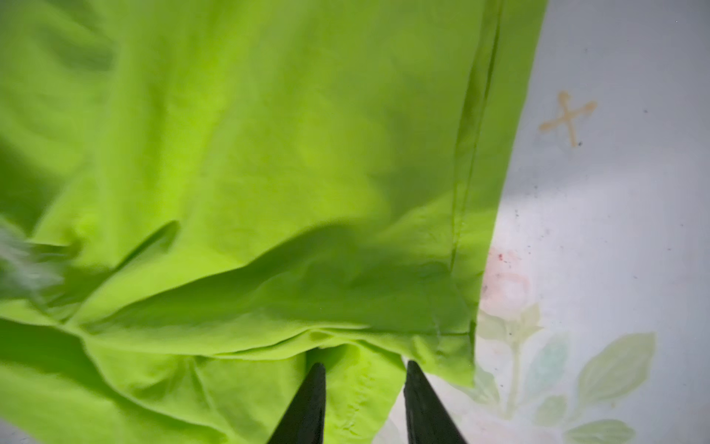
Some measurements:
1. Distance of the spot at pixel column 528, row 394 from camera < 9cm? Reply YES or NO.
NO
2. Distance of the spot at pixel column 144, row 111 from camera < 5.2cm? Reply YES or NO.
NO
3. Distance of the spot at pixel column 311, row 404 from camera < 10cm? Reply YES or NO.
YES
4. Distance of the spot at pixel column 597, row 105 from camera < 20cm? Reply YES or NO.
YES
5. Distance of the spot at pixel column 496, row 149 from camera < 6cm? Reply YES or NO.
NO
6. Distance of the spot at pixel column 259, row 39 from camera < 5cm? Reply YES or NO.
NO
